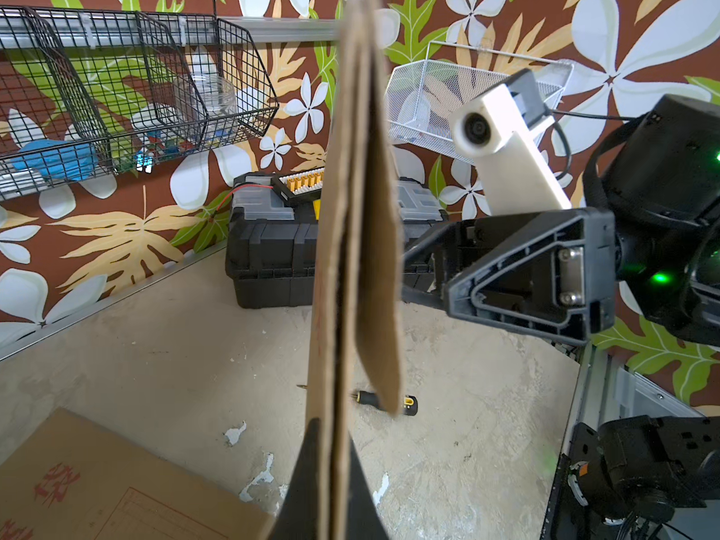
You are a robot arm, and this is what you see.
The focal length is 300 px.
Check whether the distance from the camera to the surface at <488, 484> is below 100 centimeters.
Yes
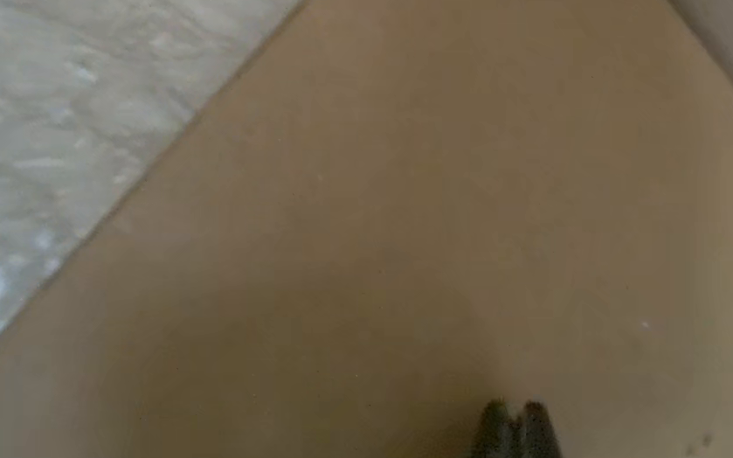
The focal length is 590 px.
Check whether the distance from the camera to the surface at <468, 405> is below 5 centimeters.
No
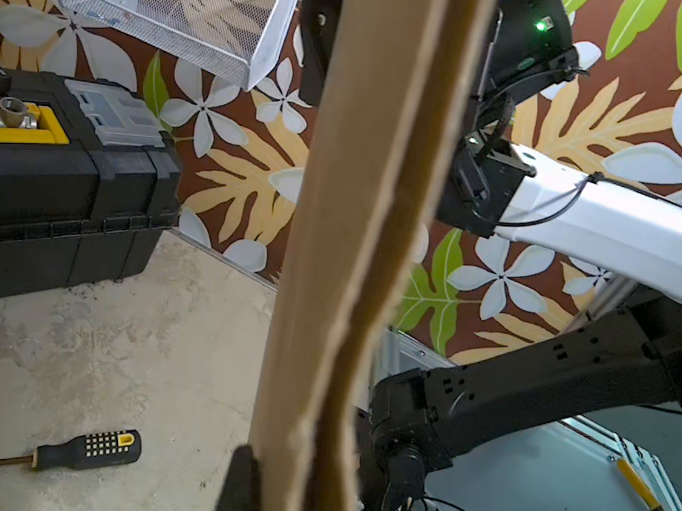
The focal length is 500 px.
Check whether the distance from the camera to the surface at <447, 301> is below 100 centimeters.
Yes
